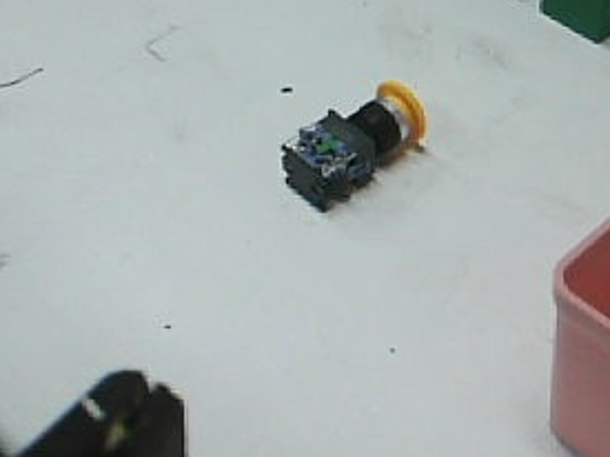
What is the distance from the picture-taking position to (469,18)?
0.693 m

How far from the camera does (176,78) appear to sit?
2.156 ft

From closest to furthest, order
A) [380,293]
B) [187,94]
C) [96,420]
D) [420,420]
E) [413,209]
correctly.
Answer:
1. [96,420]
2. [420,420]
3. [380,293]
4. [413,209]
5. [187,94]

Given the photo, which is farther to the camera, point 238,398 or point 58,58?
point 58,58

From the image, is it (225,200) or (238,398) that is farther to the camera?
(225,200)

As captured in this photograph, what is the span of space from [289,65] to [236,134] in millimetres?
68

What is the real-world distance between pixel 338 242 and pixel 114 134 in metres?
0.149

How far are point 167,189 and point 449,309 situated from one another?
0.167 meters

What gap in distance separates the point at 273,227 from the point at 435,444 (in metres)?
0.150

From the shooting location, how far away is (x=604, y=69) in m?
0.657

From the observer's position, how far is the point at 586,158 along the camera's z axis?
0.606 meters

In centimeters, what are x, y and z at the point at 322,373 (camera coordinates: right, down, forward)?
(0.9, 6.7, 51.5)

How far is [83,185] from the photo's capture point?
59.8 centimetres

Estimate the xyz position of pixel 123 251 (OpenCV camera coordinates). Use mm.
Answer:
(-91, 11, 565)

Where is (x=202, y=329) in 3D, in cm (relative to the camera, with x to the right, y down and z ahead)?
(-4.8, 4.8, 53.3)

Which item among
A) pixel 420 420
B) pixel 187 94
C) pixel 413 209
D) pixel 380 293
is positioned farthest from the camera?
pixel 187 94

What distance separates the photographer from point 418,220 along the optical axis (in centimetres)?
57.9

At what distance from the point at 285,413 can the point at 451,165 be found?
18.2 cm

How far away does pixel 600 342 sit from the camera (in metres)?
0.413

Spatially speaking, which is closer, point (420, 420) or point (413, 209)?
point (420, 420)

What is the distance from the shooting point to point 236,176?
23.69 inches

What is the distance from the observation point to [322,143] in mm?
577

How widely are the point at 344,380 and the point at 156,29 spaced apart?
0.285m
